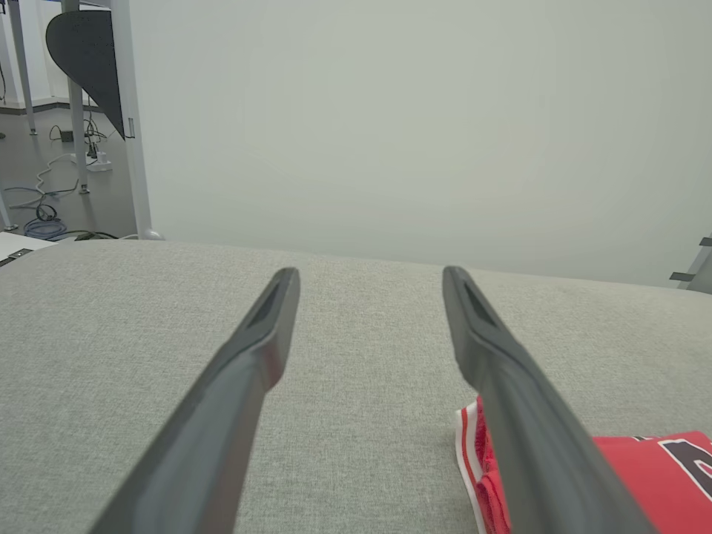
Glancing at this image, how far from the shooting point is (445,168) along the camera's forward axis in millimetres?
663

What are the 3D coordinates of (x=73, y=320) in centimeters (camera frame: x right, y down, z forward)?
(-24.7, 4.7, 30.9)

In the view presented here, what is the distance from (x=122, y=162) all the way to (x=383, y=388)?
1996 mm

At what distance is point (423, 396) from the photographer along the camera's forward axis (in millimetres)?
285

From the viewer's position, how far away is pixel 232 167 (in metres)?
0.654

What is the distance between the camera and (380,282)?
43.1 cm

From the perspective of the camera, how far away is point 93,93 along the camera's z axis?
3.496 ft

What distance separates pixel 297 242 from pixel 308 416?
0.511 meters

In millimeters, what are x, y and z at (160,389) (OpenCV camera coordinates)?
(-141, 88, 260)

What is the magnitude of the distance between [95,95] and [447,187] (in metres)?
1.128

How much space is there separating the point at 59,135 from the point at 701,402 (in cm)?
278.0

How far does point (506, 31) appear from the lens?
21.68 inches

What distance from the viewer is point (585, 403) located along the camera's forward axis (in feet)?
0.992

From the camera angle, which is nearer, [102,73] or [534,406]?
[534,406]

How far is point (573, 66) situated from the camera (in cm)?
57.9

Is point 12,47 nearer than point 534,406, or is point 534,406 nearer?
point 534,406

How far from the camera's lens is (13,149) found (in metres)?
1.728

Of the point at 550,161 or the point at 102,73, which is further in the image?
the point at 102,73

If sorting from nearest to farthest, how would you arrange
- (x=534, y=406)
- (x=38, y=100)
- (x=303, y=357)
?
(x=534, y=406) → (x=303, y=357) → (x=38, y=100)

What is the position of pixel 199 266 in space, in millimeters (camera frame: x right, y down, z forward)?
(-179, -1, 410)

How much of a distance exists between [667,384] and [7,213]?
161.8cm

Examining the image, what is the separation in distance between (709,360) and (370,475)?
41.3 centimetres

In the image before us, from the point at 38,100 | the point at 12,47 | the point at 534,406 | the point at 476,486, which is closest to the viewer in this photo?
the point at 534,406
